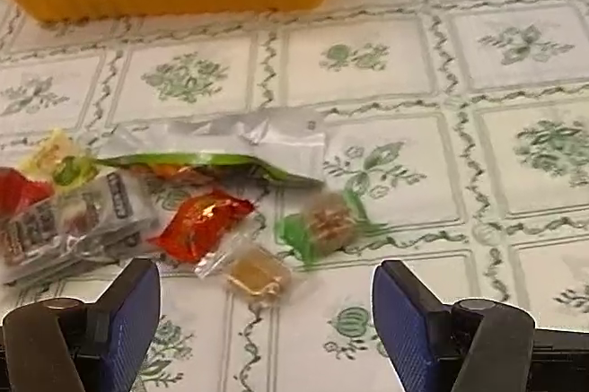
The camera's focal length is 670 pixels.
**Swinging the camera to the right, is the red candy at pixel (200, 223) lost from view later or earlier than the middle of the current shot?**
Earlier

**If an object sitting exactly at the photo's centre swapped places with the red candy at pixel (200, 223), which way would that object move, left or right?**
Left

